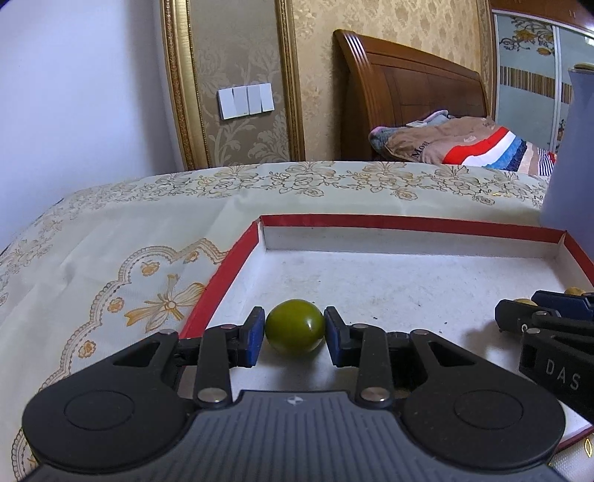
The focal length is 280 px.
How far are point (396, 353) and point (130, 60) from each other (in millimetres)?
876

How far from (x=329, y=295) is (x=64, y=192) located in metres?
0.796

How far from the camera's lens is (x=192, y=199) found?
1.234 ft

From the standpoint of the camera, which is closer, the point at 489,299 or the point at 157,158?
the point at 489,299

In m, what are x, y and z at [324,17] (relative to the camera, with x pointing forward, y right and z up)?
(0.787, 0.113, 0.873)

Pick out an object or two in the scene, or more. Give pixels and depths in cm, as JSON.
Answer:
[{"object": "round green fruit", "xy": [295, 326], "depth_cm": 13.6}, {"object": "shallow red-rimmed box lid", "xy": [222, 274], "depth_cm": 18.7}, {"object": "wooden headboard", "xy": [408, 89], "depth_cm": 107.8}]

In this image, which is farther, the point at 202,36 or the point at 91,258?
the point at 202,36

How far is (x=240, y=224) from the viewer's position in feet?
0.976

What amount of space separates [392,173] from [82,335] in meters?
0.446

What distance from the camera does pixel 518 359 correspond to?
13.1cm

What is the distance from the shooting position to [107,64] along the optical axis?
0.509 metres

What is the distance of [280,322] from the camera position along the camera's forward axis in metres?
0.139

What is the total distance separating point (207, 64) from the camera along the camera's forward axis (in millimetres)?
617

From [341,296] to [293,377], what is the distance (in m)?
0.075

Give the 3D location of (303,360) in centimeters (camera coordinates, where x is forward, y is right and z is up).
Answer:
(15.9, 0.5, -6.9)

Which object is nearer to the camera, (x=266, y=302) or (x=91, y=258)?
(x=266, y=302)

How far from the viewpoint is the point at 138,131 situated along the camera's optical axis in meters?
0.663

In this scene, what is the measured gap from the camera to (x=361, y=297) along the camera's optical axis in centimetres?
19.9
